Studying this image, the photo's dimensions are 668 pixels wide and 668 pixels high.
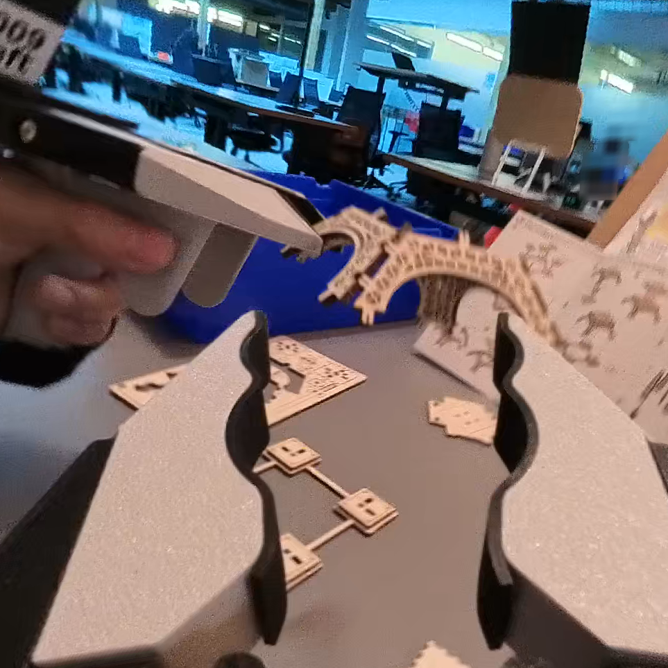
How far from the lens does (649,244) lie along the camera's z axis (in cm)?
45.7

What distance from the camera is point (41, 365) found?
0.25 m

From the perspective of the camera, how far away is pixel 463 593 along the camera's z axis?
254 millimetres

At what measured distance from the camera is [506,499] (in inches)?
3.06

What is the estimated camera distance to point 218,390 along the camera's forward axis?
0.10 metres

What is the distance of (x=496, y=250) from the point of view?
510 millimetres

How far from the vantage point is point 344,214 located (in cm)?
19.4

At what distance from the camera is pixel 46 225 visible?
20.7 cm

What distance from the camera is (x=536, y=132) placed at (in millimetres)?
1956
